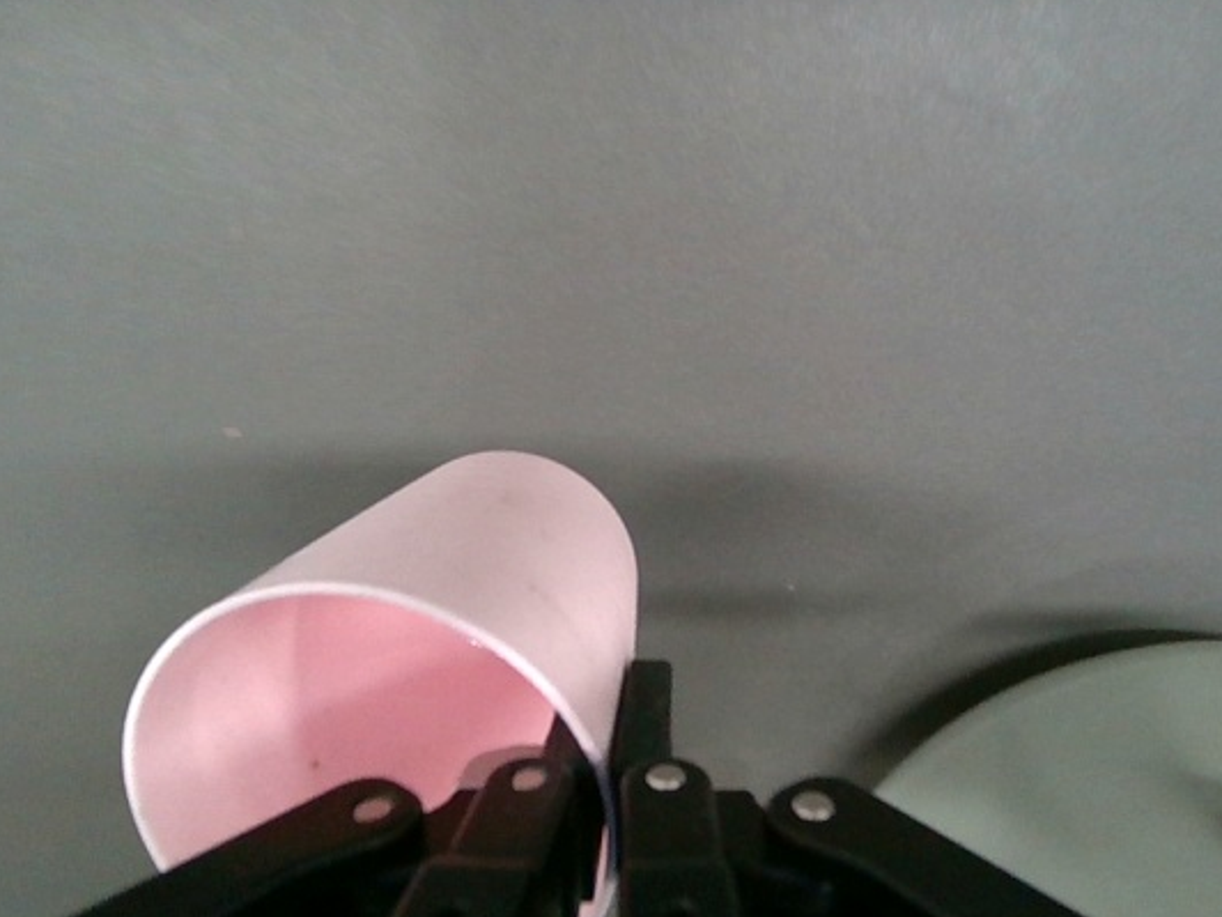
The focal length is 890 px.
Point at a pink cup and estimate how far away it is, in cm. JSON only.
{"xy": [414, 651], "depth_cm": 20.8}
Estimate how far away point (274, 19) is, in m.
0.249
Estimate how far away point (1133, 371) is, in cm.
25.2
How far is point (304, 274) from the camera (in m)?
0.260
